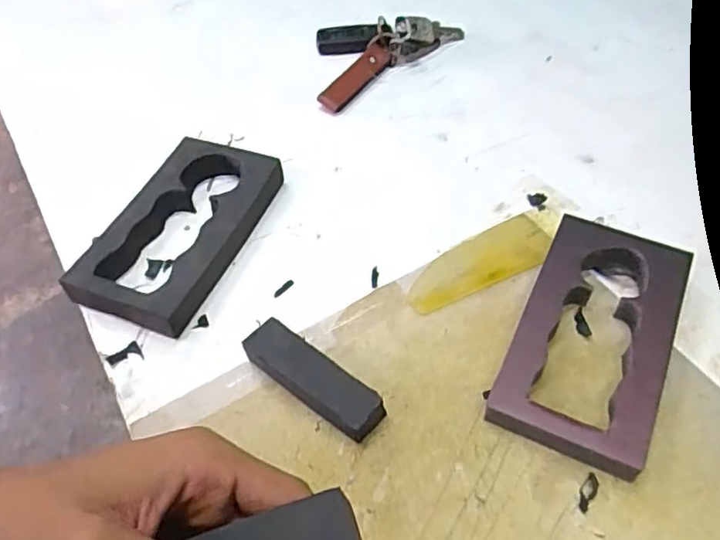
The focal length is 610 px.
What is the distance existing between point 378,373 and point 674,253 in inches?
7.43

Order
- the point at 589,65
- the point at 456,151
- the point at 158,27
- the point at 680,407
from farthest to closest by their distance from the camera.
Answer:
the point at 158,27 → the point at 589,65 → the point at 456,151 → the point at 680,407

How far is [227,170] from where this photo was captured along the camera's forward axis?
17.41 inches

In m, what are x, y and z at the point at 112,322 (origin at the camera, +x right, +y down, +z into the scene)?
(-0.156, 0.033, 0.383)

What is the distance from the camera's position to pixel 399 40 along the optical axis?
1.695 ft

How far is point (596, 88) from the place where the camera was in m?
0.498

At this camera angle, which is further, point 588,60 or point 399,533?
point 588,60

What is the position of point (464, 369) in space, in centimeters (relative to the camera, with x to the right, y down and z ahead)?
(5.9, 5.6, 34.2)

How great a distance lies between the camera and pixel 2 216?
56.90 inches

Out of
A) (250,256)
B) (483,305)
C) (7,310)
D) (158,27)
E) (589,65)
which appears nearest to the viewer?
(483,305)

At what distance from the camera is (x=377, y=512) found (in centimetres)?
29.7

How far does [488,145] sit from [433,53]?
12.3cm

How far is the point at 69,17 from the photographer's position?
64.7 cm

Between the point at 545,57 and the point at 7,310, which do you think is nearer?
the point at 545,57

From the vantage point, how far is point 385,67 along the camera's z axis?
51.8 cm

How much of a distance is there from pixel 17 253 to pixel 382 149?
4.119 ft

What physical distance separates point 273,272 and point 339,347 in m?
0.074

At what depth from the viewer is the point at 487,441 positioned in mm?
316

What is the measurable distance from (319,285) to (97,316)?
0.143m

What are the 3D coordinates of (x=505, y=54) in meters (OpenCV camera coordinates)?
(0.125, -0.185, 0.520)

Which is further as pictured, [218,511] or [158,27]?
[158,27]

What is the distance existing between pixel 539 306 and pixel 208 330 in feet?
0.651

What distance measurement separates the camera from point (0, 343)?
120.4 cm
